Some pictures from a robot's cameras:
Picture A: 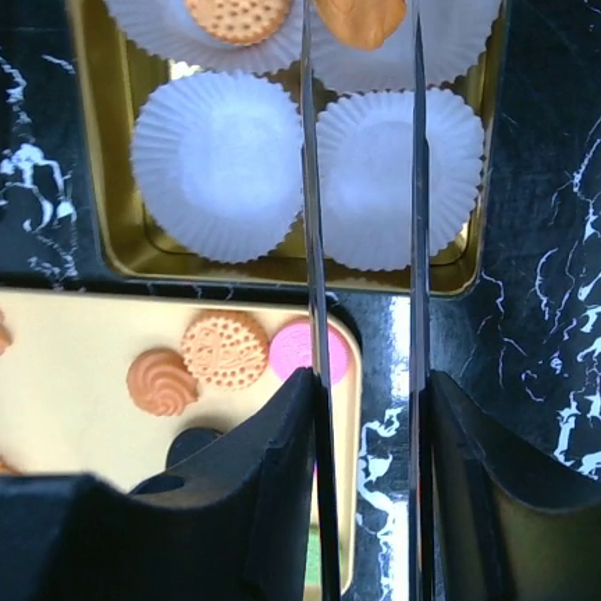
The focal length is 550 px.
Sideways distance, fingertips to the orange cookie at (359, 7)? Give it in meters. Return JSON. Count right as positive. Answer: {"right_m": -0.004}
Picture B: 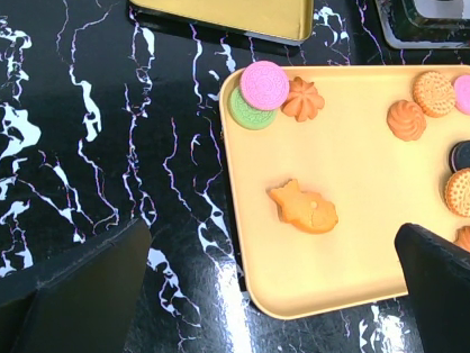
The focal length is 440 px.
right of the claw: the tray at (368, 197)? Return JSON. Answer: {"answer": true}
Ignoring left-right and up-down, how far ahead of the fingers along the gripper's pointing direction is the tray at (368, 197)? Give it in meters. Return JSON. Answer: {"answer_m": 0.172}
